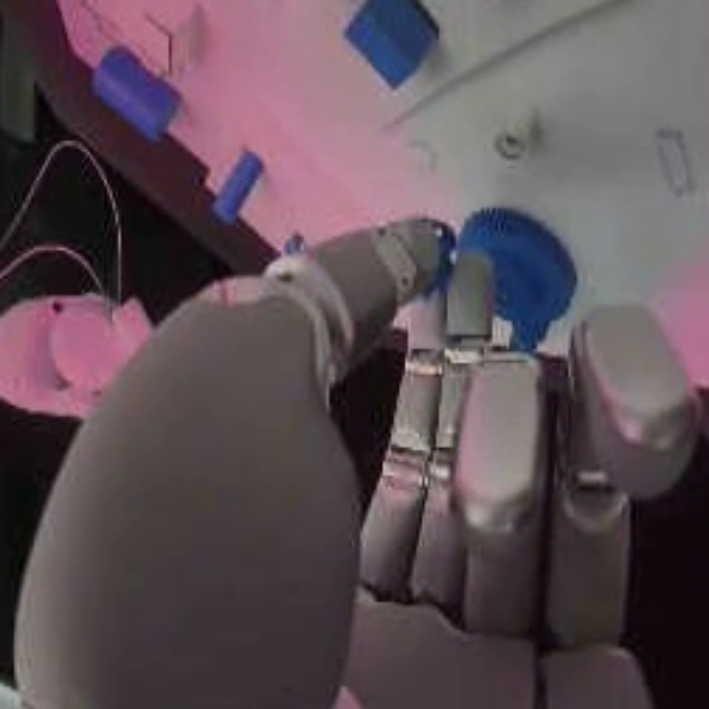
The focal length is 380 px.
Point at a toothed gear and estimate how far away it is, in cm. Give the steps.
Location: (524, 265)
Edge pixels: (488, 208), (556, 321)
Size in pixels = sqrt((556 - 488)**2 + (321 - 208)**2) = 132 px
True size ~ 5.3 cm
Distance = focal length * true size / size in pixels = 380 * 5.3 / 132 = 15.3 cm
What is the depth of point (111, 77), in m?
0.205
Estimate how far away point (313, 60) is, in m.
0.140
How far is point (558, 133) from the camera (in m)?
0.103
